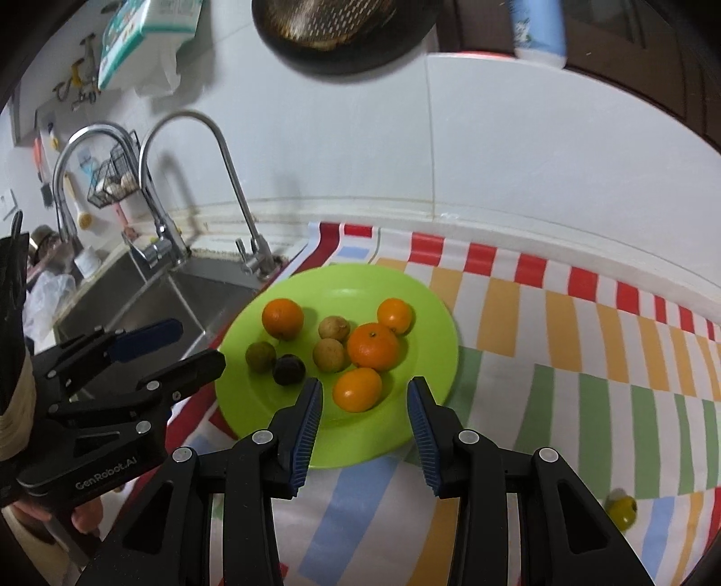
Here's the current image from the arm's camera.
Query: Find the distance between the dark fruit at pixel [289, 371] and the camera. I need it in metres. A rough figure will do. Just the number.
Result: 0.22
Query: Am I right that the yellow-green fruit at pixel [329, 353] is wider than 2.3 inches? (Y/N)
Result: N
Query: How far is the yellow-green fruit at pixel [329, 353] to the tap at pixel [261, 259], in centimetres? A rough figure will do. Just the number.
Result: 21
